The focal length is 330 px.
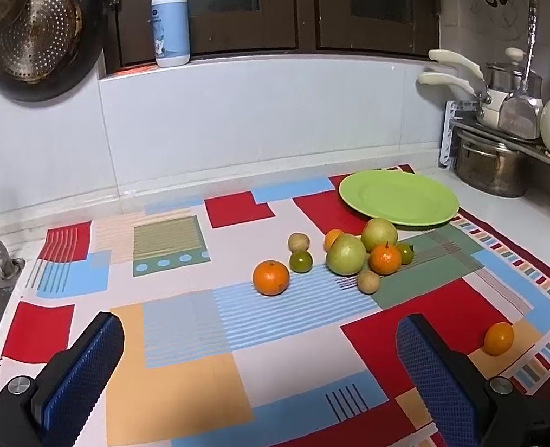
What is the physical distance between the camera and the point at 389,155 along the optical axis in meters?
0.684

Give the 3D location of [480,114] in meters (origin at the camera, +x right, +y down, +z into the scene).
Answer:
(0.452, -0.235, 0.599)

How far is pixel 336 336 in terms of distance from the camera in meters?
0.319

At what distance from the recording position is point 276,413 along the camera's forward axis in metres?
0.246

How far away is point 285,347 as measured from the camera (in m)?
0.309

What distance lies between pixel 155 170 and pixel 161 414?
41.5 cm

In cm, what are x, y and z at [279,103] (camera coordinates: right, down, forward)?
(0.9, -21.2, 56.7)

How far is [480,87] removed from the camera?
23.98 inches

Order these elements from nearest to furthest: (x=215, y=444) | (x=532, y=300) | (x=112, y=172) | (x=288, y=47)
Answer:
1. (x=215, y=444)
2. (x=532, y=300)
3. (x=112, y=172)
4. (x=288, y=47)

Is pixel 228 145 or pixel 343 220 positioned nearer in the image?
pixel 343 220

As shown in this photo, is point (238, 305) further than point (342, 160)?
No

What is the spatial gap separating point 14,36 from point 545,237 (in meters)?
0.927

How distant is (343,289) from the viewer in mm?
383

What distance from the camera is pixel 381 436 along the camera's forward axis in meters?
0.218

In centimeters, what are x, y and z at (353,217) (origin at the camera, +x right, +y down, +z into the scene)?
(12.7, -0.9, 53.2)

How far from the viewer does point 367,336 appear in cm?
31.7

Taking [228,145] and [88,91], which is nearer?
[88,91]

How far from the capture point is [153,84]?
47.7 centimetres

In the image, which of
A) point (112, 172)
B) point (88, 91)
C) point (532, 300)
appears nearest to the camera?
point (532, 300)

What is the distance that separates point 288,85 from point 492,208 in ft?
1.507

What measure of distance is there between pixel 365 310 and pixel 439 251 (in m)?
0.174

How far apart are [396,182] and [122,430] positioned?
0.608 m

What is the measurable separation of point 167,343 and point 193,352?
1.27 inches
